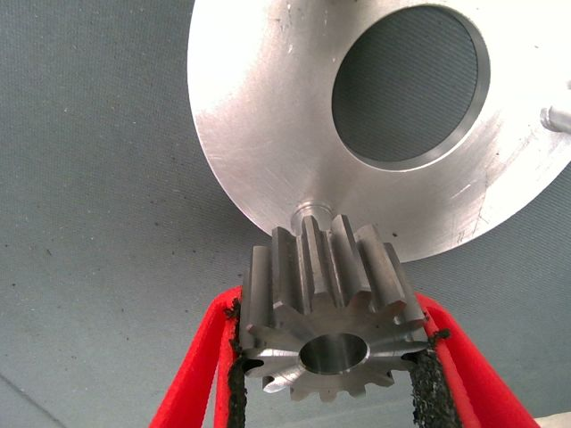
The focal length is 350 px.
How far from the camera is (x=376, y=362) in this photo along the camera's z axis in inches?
3.14

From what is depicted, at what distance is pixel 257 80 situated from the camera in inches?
4.00

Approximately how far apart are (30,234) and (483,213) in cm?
17.5

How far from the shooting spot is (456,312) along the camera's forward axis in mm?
175

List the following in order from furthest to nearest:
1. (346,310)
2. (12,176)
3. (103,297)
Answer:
(103,297) > (12,176) > (346,310)

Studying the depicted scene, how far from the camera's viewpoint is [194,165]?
12.2cm

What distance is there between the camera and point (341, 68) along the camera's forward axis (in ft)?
0.352

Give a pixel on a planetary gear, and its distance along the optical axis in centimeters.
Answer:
[332,308], 6.8 centimeters

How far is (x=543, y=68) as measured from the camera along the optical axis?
4.17 inches

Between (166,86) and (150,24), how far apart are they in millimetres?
17

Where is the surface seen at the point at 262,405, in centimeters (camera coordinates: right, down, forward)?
(-1.7, 11.3, 20.8)

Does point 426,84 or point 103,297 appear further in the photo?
point 103,297

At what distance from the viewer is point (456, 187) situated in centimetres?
12.6

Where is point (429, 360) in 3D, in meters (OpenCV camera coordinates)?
(0.030, 0.031, 0.075)

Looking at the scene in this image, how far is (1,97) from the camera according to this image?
10.5 centimetres

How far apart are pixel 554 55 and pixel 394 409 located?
0.210 metres

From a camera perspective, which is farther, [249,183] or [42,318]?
[42,318]

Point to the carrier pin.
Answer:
(305,210)

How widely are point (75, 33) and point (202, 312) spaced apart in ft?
0.386
